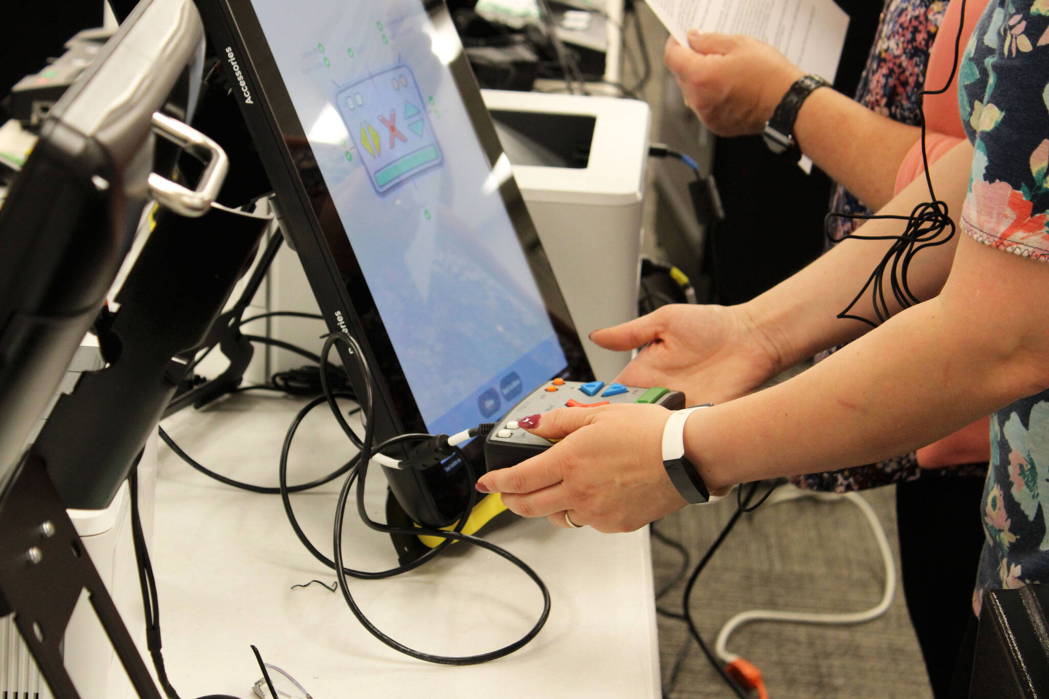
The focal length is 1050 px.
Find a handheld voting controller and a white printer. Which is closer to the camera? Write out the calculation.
Handheld voting controller: pixel (556, 397), depth ≈ 72.9 cm
White printer: pixel (582, 199), depth ≈ 86.4 cm
Depths: 72.9 < 86.4
Answer: handheld voting controller
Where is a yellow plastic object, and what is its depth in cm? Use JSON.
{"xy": [474, 520], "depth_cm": 75.5}
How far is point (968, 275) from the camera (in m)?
0.563
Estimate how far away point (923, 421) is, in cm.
59.2
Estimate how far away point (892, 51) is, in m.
0.927
